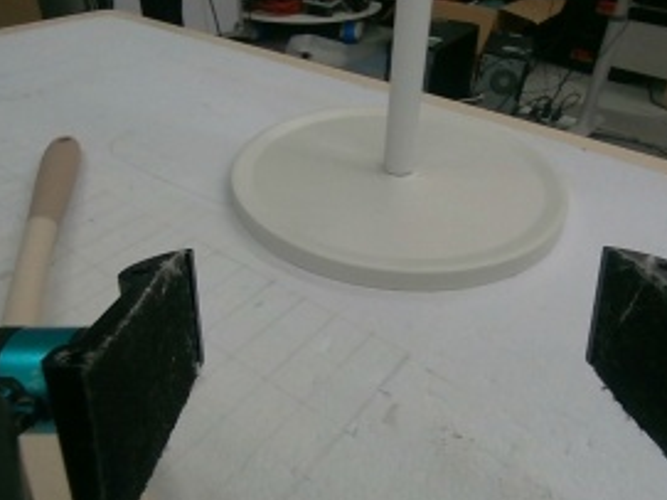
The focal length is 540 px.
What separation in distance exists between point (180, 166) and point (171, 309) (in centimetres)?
28.9

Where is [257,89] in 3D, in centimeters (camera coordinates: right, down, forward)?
(-6.7, -14.2, 47.7)

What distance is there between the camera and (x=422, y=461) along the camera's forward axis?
18.8 centimetres

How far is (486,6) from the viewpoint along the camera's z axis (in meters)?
2.491

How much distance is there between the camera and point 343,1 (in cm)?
286.8

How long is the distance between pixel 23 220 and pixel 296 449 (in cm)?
21.6

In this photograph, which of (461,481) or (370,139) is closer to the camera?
(461,481)

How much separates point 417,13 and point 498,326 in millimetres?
166

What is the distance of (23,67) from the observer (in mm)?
509

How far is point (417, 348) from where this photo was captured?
0.231 metres

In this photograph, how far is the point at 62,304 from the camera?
24.7 cm

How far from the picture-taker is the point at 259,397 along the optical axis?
0.682 ft

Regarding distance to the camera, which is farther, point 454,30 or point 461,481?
point 454,30

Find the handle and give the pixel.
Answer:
(43,237)

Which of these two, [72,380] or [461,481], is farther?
[461,481]

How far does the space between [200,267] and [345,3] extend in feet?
9.713

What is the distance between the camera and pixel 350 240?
0.906 feet

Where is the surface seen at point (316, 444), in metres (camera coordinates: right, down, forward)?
(-0.006, 0.070, 0.192)
